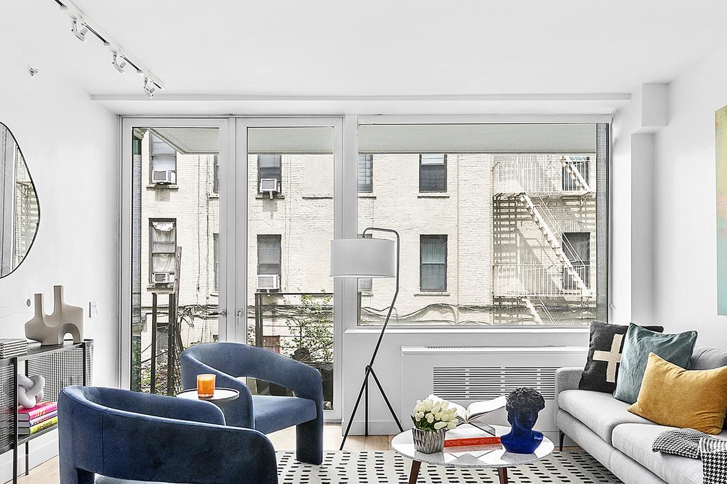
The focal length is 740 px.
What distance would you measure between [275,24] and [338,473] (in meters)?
2.55

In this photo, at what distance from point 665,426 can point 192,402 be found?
2306 mm

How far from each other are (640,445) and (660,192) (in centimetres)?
236

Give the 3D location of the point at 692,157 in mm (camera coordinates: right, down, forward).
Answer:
(2080, -527, 4642)

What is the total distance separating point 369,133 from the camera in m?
5.89

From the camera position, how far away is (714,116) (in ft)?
14.2

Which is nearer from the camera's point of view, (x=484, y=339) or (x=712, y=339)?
(x=712, y=339)

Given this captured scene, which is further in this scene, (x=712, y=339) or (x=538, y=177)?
(x=538, y=177)

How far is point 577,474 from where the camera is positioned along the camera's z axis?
14.0ft

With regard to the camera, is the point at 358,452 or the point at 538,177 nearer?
the point at 358,452

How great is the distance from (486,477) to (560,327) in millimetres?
1858

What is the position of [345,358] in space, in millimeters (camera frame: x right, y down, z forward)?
(-130, 885, 5538)

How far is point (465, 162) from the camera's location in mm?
5811

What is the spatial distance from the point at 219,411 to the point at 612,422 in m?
2.09

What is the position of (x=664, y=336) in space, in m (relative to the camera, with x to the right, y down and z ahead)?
(1.77, 0.56, 4.26)

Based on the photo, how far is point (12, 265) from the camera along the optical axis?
167 inches

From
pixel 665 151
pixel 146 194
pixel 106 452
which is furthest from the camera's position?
pixel 146 194

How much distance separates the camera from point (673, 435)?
3021 mm

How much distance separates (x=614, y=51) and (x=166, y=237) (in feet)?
11.7

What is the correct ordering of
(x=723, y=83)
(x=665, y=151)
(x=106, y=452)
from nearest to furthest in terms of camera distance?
(x=106, y=452) < (x=723, y=83) < (x=665, y=151)

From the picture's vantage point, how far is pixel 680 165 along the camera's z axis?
4.82 metres

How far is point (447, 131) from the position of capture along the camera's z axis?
581 cm

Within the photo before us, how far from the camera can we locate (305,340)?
18.9ft
